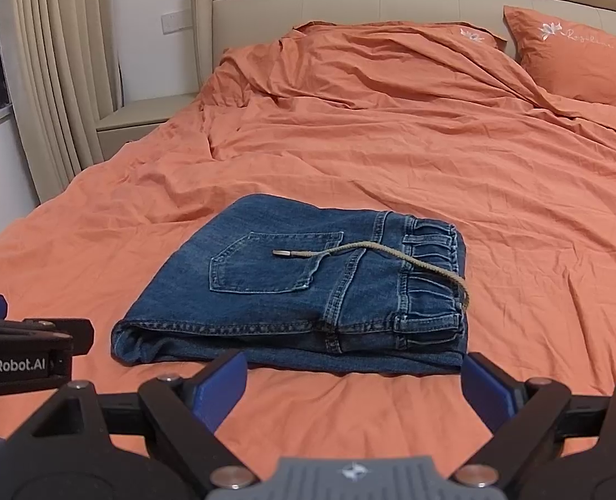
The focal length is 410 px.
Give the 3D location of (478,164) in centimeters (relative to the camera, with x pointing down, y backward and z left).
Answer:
(-15.9, -69.9, -30.7)

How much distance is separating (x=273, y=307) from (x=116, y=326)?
17.1 cm

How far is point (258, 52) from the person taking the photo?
4.181 ft

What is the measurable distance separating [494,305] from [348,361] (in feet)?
0.604

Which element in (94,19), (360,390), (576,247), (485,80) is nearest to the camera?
(360,390)

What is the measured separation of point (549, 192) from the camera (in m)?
0.604

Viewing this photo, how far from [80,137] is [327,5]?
3.524ft

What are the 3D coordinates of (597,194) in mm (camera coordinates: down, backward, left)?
(-101, -585, -499)

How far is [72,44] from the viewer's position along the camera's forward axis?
4.211 feet

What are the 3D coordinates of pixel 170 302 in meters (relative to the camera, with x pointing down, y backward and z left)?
(0.054, -0.412, 0.144)

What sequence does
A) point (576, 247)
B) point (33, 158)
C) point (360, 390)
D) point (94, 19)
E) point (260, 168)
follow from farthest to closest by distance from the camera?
point (94, 19)
point (33, 158)
point (260, 168)
point (576, 247)
point (360, 390)

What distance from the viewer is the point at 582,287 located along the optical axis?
428 mm

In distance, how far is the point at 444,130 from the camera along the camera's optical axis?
0.844 meters

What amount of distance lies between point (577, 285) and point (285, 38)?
3.774 feet

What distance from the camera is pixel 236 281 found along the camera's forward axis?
0.444 metres

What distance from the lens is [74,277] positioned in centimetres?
50.9

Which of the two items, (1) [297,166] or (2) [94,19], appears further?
(2) [94,19]

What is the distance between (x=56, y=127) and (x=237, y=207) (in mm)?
1211

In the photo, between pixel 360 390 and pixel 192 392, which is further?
pixel 360 390

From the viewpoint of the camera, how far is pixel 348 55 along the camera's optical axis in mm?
1099

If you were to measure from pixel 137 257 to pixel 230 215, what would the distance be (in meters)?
0.143

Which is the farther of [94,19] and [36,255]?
[94,19]

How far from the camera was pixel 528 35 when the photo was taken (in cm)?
108.4
